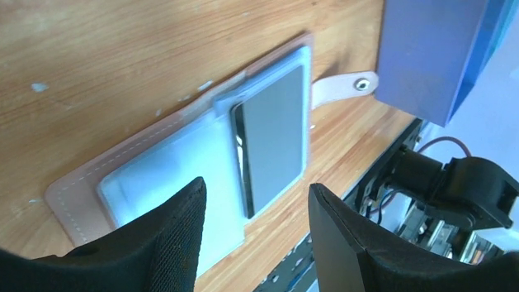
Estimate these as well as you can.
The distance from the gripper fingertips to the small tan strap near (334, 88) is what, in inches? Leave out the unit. 5.0
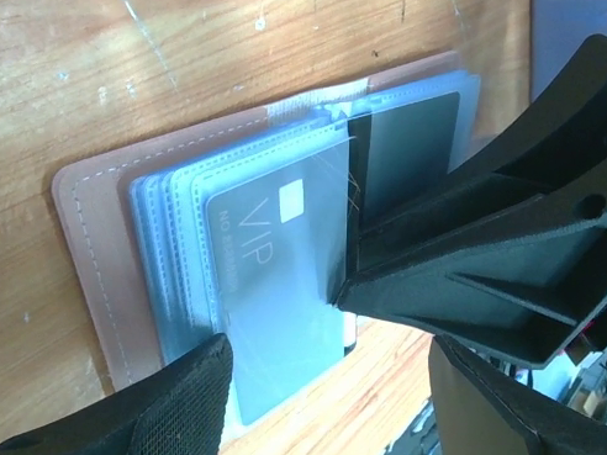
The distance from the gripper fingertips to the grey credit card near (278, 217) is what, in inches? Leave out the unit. 1.4
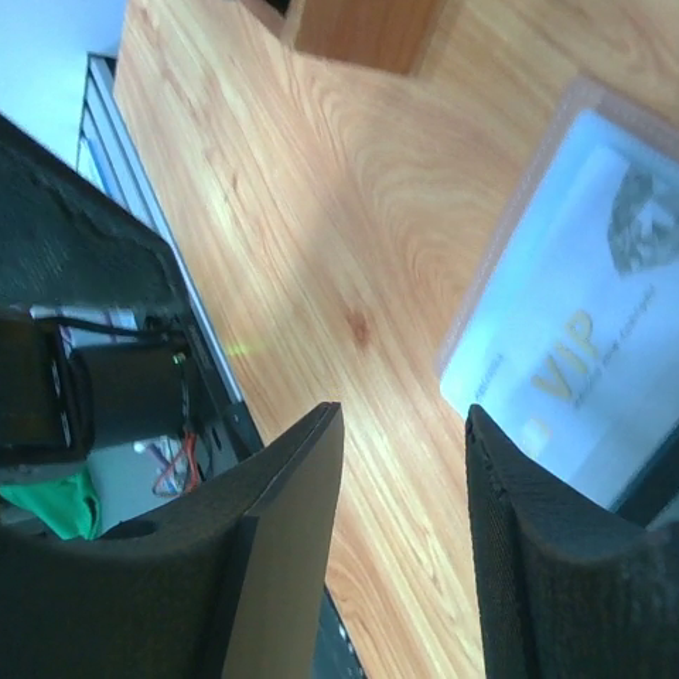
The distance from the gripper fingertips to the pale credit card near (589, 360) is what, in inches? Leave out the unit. 2.0
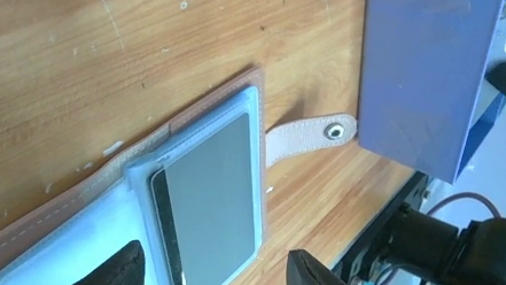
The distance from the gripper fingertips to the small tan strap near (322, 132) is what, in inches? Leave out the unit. 5.3
